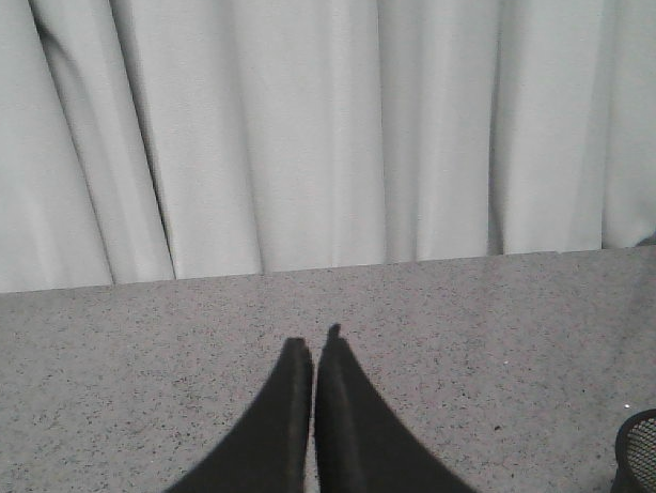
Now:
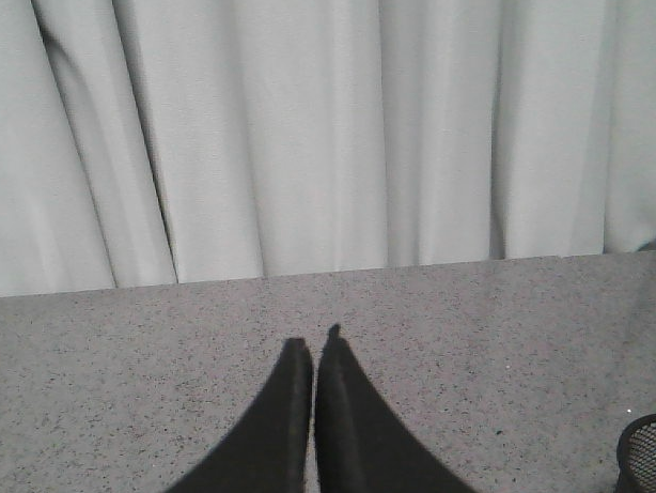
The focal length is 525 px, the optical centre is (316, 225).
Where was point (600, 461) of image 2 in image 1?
[599, 456]
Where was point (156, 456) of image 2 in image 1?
[154, 452]
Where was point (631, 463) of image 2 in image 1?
[630, 458]
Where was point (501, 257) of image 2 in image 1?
[499, 252]
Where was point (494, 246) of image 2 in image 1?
[492, 242]
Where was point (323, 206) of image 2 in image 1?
[321, 202]
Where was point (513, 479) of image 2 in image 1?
[511, 475]
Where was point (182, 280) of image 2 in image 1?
[180, 276]
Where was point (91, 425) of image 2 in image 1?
[89, 421]
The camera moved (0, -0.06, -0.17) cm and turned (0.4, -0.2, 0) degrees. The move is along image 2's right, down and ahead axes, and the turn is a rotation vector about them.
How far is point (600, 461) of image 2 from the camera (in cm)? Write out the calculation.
Same point in image 1: (599, 456)
Lens distortion: small
Without the rotation = (599, 456) rotated by (-0.4, 0.2, 0) degrees = (602, 461)
Parallax in x = 602 − 600 = 2 px, too small to triangulate
Estimated depth ≈ 39.8 cm
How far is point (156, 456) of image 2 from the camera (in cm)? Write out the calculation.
Same point in image 1: (154, 452)
Lens distortion: small
Without the rotation = (154, 452) rotated by (-0.4, 0.2, 0) degrees = (156, 456)
Parallax in x = 156 − 156 = 0 px, too small to triangulate
Estimated depth ≈ 41.3 cm
